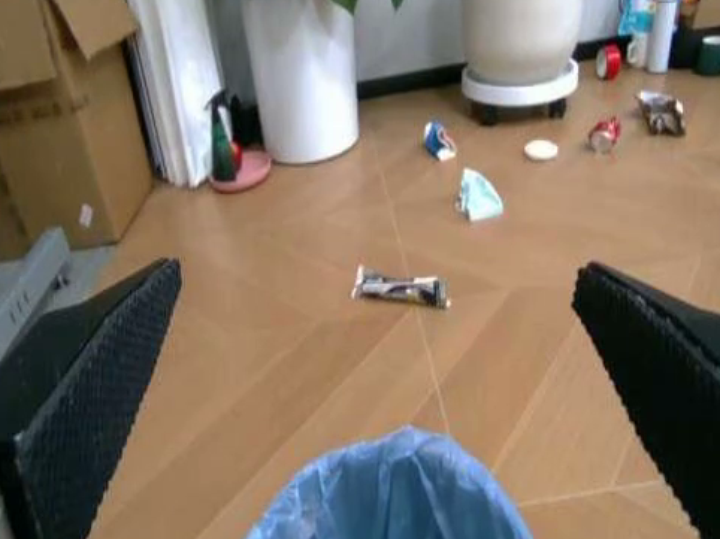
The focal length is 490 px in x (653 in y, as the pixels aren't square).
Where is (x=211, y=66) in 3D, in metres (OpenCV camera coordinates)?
(-0.483, -0.496, 1.544)

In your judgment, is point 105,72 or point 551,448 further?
point 105,72

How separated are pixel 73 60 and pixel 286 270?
0.70 meters

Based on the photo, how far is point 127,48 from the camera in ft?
4.94

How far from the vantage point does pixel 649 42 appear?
188.5cm

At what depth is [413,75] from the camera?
6.763 ft

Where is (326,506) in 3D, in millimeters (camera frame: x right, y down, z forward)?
(-30, 158, 427)

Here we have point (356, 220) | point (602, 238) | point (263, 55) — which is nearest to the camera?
point (602, 238)

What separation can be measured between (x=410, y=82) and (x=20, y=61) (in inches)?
55.89

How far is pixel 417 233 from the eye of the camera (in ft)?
4.00

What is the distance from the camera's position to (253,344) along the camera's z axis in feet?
3.20

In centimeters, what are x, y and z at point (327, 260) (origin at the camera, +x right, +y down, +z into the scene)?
(-7.8, -1.7, 117.1)

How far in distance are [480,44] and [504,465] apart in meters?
1.21

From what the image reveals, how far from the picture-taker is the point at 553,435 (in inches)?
29.22

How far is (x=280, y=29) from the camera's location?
145.9 cm

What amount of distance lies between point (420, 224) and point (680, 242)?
56.9cm

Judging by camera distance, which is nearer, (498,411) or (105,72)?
(498,411)

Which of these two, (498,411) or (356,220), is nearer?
(498,411)

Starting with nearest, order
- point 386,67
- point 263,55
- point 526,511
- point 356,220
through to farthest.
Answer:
point 526,511
point 356,220
point 263,55
point 386,67

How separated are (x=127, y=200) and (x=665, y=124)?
163.8cm

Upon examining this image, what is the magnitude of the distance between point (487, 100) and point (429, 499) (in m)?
1.41

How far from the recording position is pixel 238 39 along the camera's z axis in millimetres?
1885

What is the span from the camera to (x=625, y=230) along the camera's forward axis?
1.12m
